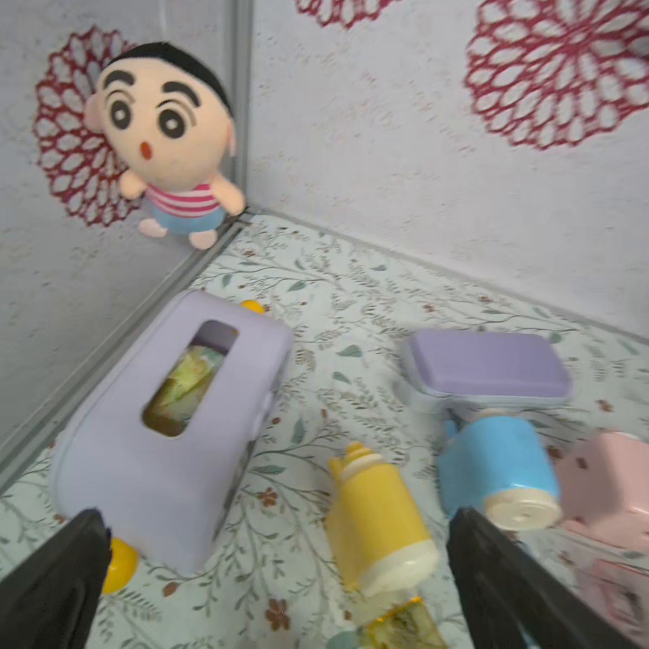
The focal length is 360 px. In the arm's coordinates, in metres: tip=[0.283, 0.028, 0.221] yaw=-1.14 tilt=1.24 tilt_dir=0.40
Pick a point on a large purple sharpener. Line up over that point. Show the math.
Large purple sharpener: pixel (163, 427)
Where the gripper would land: (257, 631)
Offset right in the picture ~ -0.071 m
Offset up in the picture ~ 0.091 m
Picture right, in the arm's axes = (cos(yaw), sin(yaw)) = (cos(-1.14), sin(-1.14)) = (0.418, -0.909)
Picture up, in the arm's axes = (-sin(yaw), cos(yaw)) = (0.909, 0.418)
Move = offset right * picture right + offset up * picture up = -0.071 * (0.418, -0.909) + 0.091 * (0.909, 0.418) = (0.053, 0.103) m
New position = tip + move = (0.283, 0.028) + (0.053, 0.103) = (0.336, 0.131) m
Length of the move = sqrt(0.053**2 + 0.103**2) = 0.116 m
Lined up before moving (within 0.02 m)? 0.116 >= 0.02, so no
